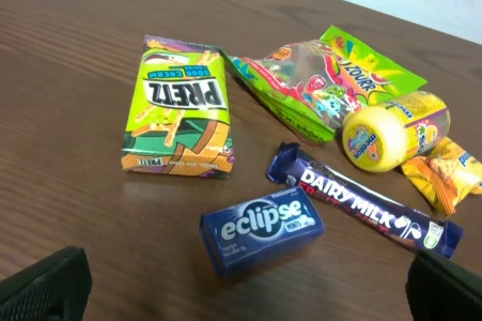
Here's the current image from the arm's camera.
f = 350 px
**Question:** Is the small yellow packet located at the right of the gripper, in this picture?
1. Yes
2. No
**Answer:** 1.

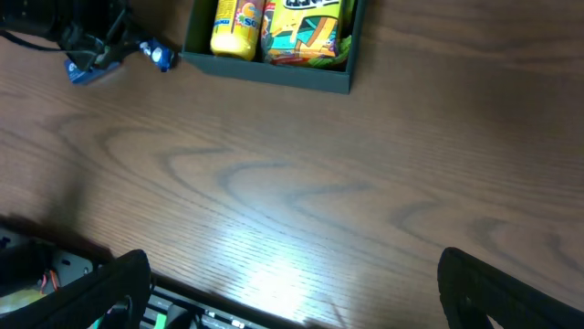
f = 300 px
**Question:** Is the box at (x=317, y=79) located at the right of the gripper, in this picture?
1. No
2. Yes
**Answer:** 2.

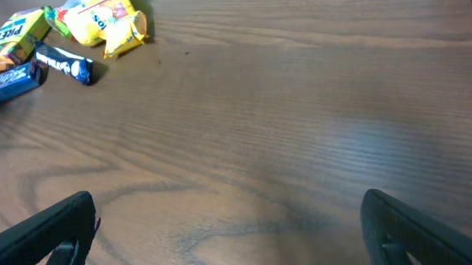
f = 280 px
**Question:** Is the blue chocolate bar at (x=20, y=79) located at the right of the gripper, in this picture?
1. Yes
2. No
**Answer:** 2.

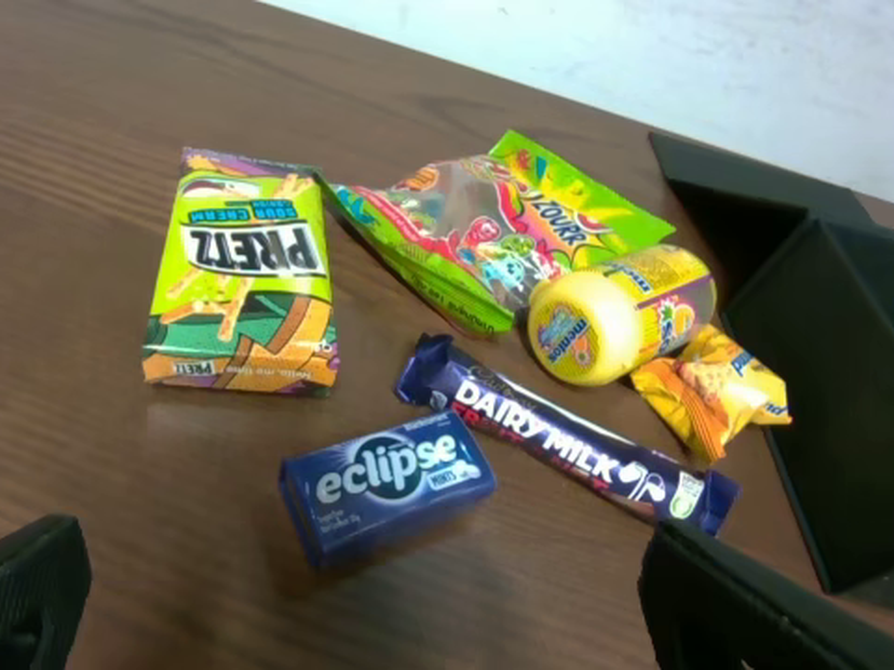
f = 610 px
**Question:** Is the small yellow packet located at the right of the gripper, in this picture?
1. Yes
2. No
**Answer:** 1.

